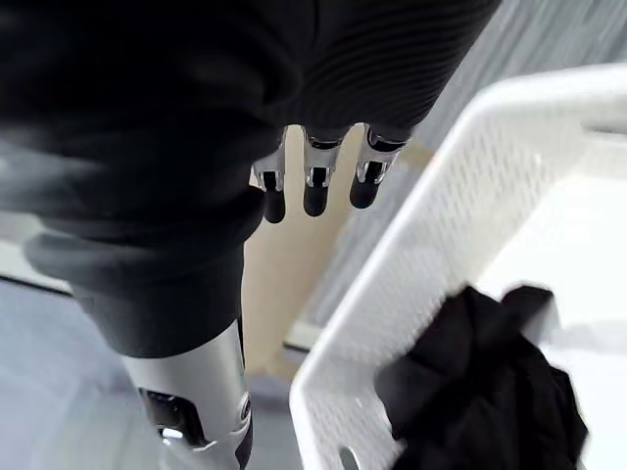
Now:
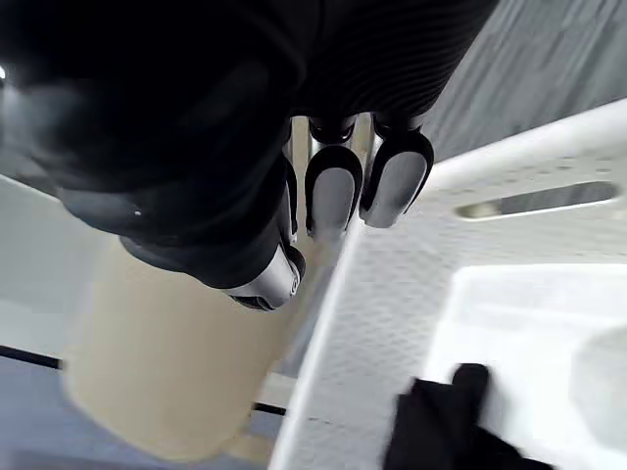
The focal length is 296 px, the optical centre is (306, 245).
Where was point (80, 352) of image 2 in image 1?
hidden
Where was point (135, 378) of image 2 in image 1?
hidden
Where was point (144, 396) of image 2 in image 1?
hidden
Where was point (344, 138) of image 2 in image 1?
on the gripper
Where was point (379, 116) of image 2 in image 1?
on the gripper
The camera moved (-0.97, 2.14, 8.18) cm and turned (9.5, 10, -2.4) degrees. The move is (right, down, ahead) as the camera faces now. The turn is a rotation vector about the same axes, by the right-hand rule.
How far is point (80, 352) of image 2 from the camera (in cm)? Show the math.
Same point in image 1: hidden, so can't triangulate
Estimated depth: about 29.9 cm
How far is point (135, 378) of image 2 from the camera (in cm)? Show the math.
Same point in image 1: hidden, so can't triangulate
Estimated depth: about 29.7 cm
